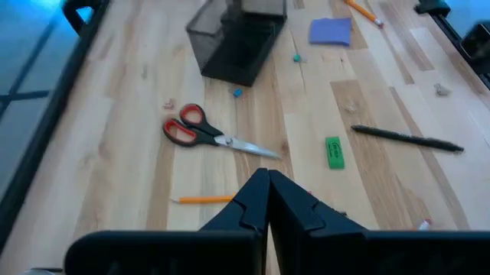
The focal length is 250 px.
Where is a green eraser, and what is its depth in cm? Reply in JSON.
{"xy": [334, 149], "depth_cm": 35.2}
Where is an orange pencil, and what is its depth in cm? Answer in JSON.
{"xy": [371, 15], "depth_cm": 49.8}
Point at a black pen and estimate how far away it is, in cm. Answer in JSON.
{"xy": [424, 141], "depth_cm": 34.4}
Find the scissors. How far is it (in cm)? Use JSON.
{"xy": [204, 134], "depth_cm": 39.1}
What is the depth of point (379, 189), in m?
0.322
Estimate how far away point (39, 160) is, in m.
0.400
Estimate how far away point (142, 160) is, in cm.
38.4
